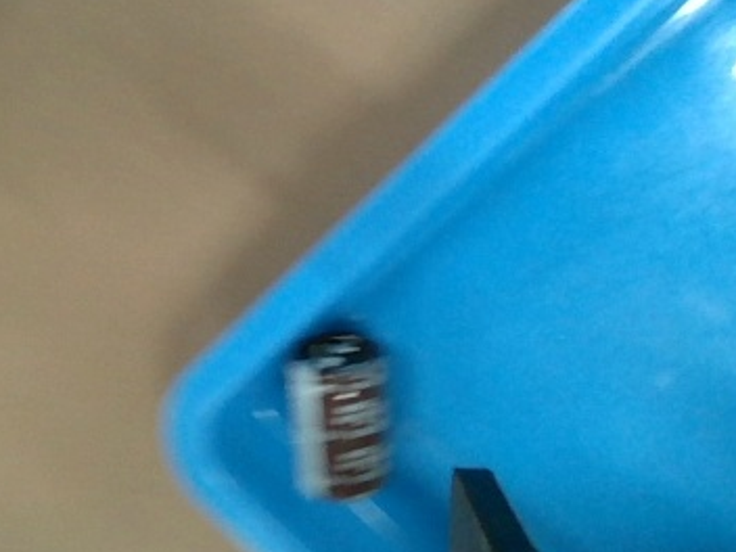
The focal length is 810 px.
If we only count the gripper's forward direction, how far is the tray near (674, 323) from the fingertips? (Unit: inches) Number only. 3.0
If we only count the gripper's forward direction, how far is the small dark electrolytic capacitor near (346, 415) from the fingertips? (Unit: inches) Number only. 3.5
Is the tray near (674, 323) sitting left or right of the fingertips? right
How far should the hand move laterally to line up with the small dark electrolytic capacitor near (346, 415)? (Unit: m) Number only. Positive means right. 0.036
